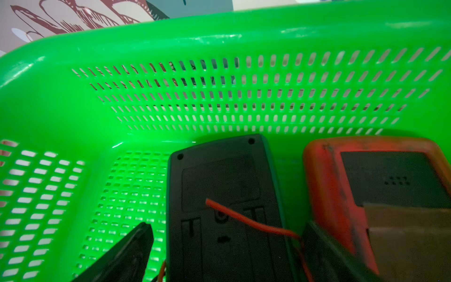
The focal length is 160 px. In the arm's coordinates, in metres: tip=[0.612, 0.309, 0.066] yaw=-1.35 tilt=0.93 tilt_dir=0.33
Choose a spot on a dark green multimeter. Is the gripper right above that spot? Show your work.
Dark green multimeter: pixel (224, 190)
Going straight down, the gripper lands at: (227, 229)
Offset right in the picture ≈ -0.003 m
Offset up in the picture ≈ 0.022 m
Picture right, in the arm's axes = (cos(yaw), sin(yaw)) = (cos(-1.35), sin(-1.35)) = (0.219, -0.976)
Picture up, in the arm's axes = (-sin(yaw), cos(yaw)) = (0.976, 0.219)
Move = offset right × picture right + offset up × picture up = -0.003 × (0.219, -0.976) + 0.022 × (0.976, 0.219) = (0.021, 0.008) m
New position = tip + move = (0.612, 0.309) + (0.021, 0.008) = (0.633, 0.317) m
Distance to move = √(0.021² + 0.008²) = 0.022 m
Lined up (within 0.02 m)? 0.022 ≥ 0.02, so no
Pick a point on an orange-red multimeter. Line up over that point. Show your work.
Orange-red multimeter: pixel (324, 183)
Going straight down, the gripper lands at: (227, 229)
Offset right in the picture ≈ 0.062 m
Offset up in the picture ≈ 0.026 m
Picture right, in the arm's axes = (cos(yaw), sin(yaw)) = (cos(-1.35), sin(-1.35)) = (0.219, -0.976)
Picture up, in the arm's axes = (-sin(yaw), cos(yaw)) = (0.976, 0.219)
Move = offset right × picture right + offset up × picture up = 0.062 × (0.219, -0.976) + 0.026 × (0.976, 0.219) = (0.039, -0.055) m
New position = tip + move = (0.612, 0.309) + (0.039, -0.055) = (0.651, 0.254) m
Distance to move = √(0.039² + (-0.055)²) = 0.067 m
Lined up already (within 0.02 m)? 0.067 ≥ 0.02, so no
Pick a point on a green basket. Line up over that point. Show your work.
Green basket: pixel (219, 29)
Going straight down, the gripper lands at: (227, 229)
Offset right in the picture ≈ 0.002 m
Offset up in the picture ≈ 0.093 m
Picture right, in the arm's axes = (cos(yaw), sin(yaw)) = (cos(-1.35), sin(-1.35)) = (0.219, -0.976)
Picture up, in the arm's axes = (-sin(yaw), cos(yaw)) = (0.976, 0.219)
Move = offset right × picture right + offset up × picture up = 0.002 × (0.219, -0.976) + 0.093 × (0.976, 0.219) = (0.091, 0.018) m
New position = tip + move = (0.612, 0.309) + (0.091, 0.018) = (0.703, 0.327) m
Distance to move = √(0.091² + 0.018²) = 0.093 m
Lined up already (within 0.02 m)? 0.093 ≥ 0.02, so no
